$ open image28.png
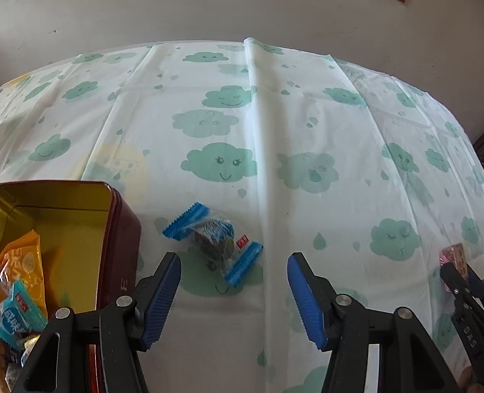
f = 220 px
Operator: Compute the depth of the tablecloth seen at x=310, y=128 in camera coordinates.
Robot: Around 235 mm
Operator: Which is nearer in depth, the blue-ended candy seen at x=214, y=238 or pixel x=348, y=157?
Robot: The blue-ended candy seen at x=214, y=238
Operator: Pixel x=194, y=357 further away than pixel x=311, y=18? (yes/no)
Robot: No
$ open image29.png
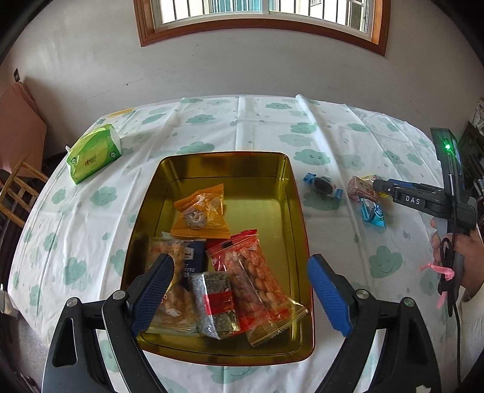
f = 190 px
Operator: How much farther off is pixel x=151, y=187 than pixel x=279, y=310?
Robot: Around 71 mm
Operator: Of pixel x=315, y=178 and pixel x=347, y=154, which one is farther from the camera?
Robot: Pixel x=347, y=154
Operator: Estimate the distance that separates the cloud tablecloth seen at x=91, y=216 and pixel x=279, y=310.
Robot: Around 321 mm
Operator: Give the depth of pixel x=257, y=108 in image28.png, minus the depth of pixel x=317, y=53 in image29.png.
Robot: -539 mm
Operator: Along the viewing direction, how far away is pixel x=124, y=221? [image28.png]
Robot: Around 128 mm
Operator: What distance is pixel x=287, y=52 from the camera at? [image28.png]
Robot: Around 339 mm
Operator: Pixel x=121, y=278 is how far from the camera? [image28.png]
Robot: Around 117 mm
